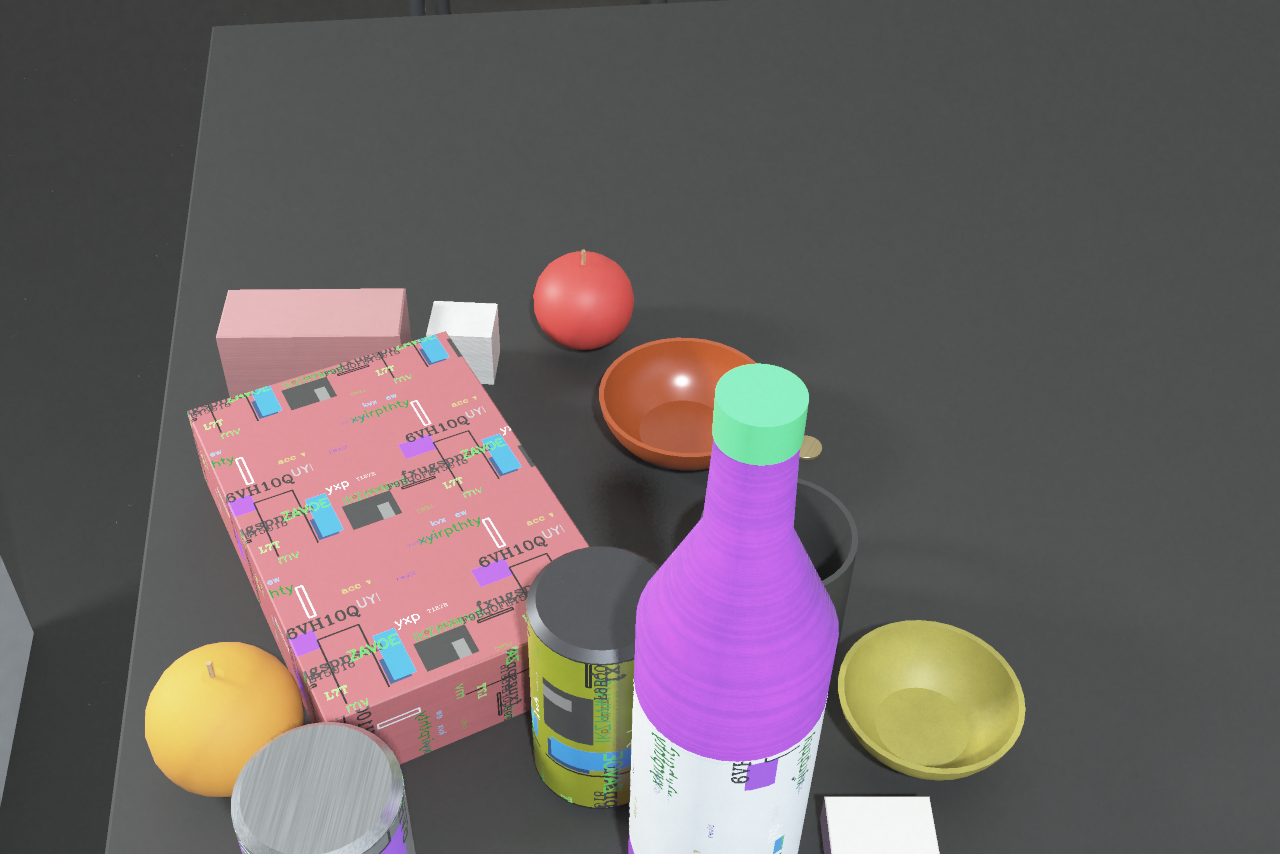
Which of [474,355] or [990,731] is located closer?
[990,731]

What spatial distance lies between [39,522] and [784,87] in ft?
3.914

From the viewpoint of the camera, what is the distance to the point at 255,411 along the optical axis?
0.807 metres

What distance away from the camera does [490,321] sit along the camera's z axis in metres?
0.894

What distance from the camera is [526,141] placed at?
1110 millimetres

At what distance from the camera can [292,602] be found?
2.329ft

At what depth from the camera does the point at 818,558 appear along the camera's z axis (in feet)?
2.541

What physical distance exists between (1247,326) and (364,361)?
22.88 inches

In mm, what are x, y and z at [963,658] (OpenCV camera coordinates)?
(165, 118, 739)

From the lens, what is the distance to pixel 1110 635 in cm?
77.7

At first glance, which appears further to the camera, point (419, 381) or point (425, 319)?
point (425, 319)

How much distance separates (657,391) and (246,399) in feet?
0.807

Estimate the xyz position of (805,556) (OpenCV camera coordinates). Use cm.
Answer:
(5.9, 4.6, 51.6)

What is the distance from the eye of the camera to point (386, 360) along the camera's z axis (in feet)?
2.758

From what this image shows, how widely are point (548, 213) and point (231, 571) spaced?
0.375 meters

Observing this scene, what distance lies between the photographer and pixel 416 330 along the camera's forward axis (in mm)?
946

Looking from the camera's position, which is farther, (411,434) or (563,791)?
(411,434)
